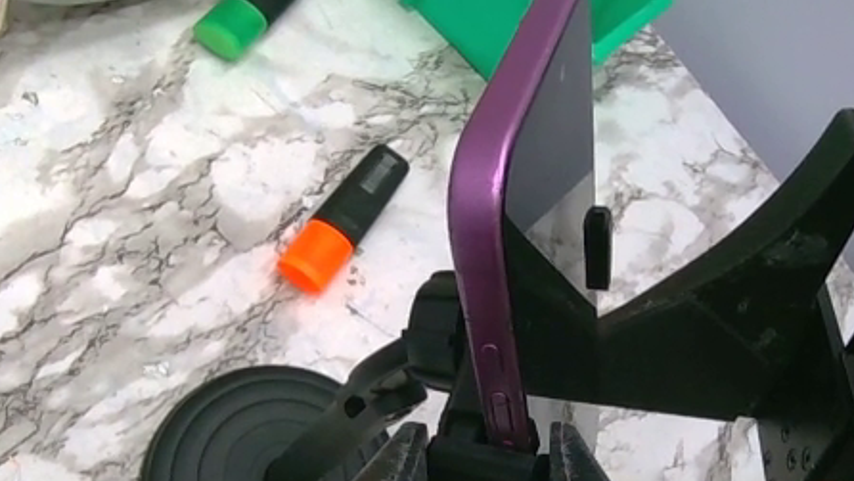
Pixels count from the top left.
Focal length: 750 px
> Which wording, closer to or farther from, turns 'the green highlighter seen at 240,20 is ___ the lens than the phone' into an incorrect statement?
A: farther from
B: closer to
B: closer to
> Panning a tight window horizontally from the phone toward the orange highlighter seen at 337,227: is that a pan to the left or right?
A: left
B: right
A: left
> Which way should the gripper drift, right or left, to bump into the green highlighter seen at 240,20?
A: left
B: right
A: left
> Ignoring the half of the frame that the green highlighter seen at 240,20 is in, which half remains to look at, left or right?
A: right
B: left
A: right
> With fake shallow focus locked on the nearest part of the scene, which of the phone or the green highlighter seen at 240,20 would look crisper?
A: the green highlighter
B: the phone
B: the phone
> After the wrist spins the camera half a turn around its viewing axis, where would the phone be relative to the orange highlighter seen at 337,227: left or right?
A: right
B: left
B: left
